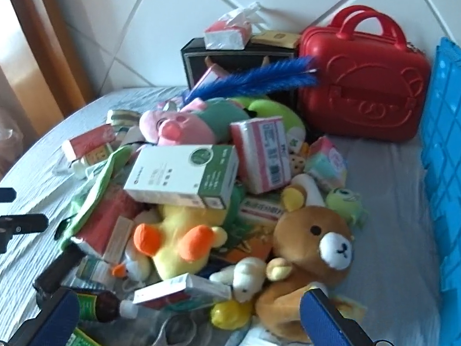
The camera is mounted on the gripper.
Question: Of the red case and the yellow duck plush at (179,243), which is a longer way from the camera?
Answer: the red case

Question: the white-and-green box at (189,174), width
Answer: approximately 83 mm

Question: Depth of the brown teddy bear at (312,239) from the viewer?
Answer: approximately 296 mm

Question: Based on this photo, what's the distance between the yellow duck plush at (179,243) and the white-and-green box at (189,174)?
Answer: approximately 87 mm

